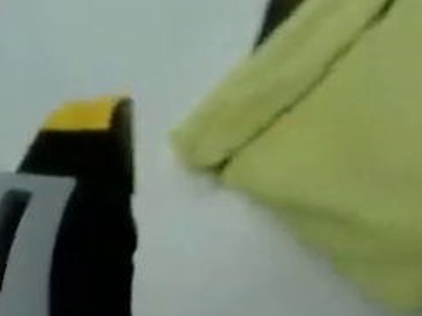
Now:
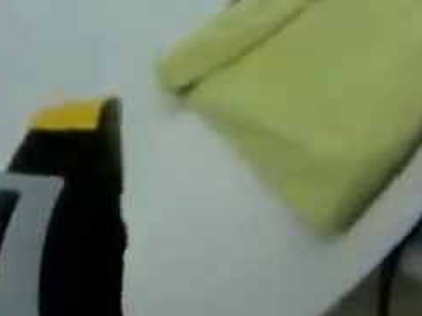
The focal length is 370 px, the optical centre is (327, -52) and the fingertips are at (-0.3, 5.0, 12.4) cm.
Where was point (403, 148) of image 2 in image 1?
out of view
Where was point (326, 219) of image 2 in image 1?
[407, 302]
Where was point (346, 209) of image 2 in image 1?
out of view
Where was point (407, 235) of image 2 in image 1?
out of view
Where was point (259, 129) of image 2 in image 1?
[312, 206]
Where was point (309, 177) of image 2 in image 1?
[382, 260]
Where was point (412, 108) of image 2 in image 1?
out of view
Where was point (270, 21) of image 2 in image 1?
[313, 64]
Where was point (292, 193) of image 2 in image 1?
[361, 277]
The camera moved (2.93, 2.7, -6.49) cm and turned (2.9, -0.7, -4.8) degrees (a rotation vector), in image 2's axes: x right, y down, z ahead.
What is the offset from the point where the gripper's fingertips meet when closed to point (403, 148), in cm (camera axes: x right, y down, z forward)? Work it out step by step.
In image 1: out of view, so can't triangulate
Depth by eye ≈ 20.9 cm
Right of the camera ≈ 4.9 cm
Down from the camera ≈ 12.9 cm
Offset = (right, down, depth) − fingertips = (4.9, 12.9, 20.9) − (-0.3, 5.0, 12.4) = (5.2, 7.9, 8.5) cm
If I closed now, would that point be between the fingertips? no
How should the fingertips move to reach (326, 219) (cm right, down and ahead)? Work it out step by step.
In image 1: (407, 302)
Lens distortion: too large to triangulate
Depth by eye ≈ 17.3 cm
Right of the camera ≈ -0.1 cm
Down from the camera ≈ 15.8 cm
Offset = (right, down, depth) − fingertips = (-0.1, 15.8, 17.3) − (-0.3, 5.0, 12.4) = (0.2, 10.8, 4.9) cm
If I closed now, would that point be between the fingertips? no
